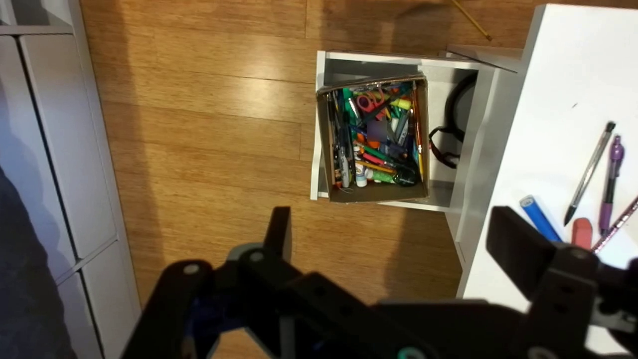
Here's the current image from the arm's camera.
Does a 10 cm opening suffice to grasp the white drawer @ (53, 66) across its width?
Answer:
No
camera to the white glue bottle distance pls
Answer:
77.9 cm
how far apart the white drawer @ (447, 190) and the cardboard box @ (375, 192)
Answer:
21.1 cm
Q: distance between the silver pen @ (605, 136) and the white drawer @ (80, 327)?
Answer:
168.7 cm
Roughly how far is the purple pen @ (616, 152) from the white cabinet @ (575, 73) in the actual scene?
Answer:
11.5 cm
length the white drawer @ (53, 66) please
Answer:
77.2 cm
